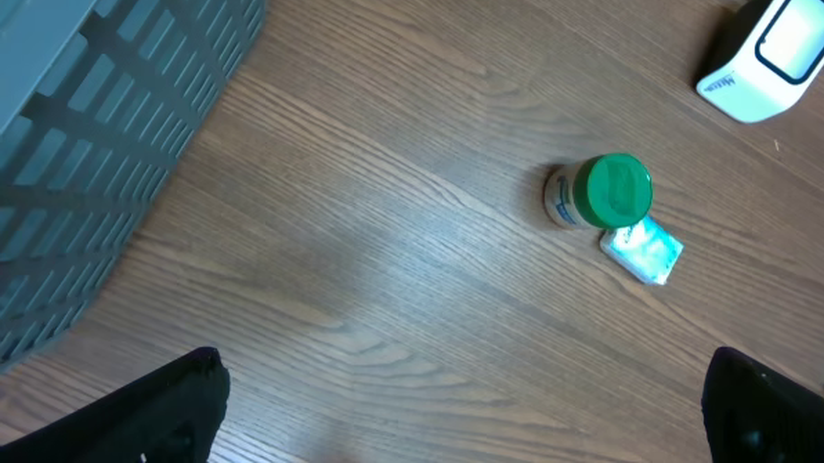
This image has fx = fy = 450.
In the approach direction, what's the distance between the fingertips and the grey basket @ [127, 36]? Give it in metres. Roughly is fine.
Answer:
0.13 m
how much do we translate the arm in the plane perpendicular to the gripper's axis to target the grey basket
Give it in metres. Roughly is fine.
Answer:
Left 0.14 m and up 0.06 m
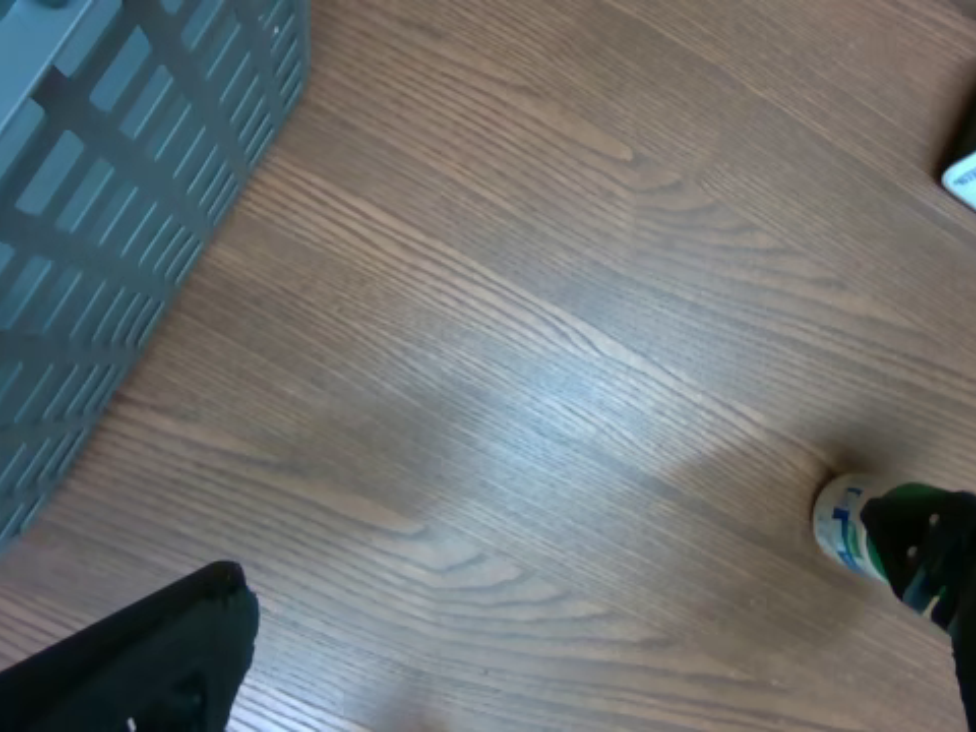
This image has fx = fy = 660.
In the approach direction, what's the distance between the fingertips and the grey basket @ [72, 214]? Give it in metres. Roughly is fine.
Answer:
0.13 m
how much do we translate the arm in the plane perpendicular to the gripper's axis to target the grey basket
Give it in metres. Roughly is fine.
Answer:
Left 0.16 m and up 0.03 m
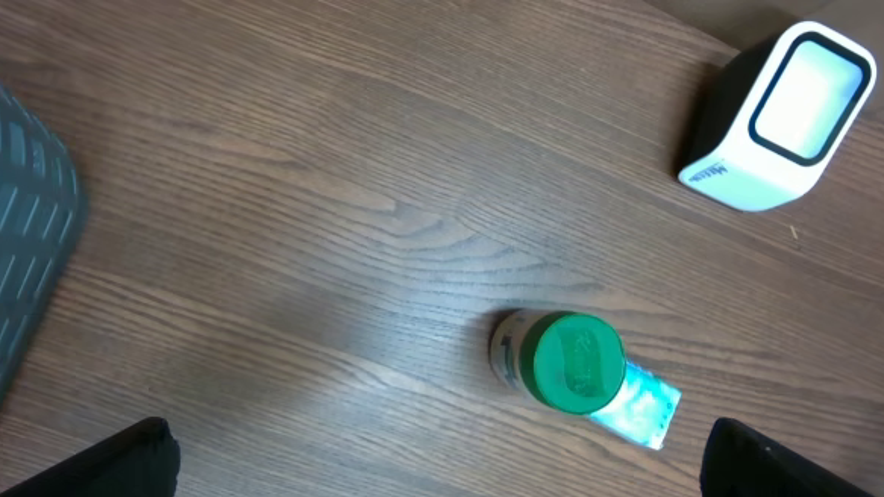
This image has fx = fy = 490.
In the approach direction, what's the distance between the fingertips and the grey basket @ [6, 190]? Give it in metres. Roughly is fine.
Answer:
0.15 m
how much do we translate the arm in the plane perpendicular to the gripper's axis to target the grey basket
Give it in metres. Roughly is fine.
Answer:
Left 0.19 m and up 0.01 m
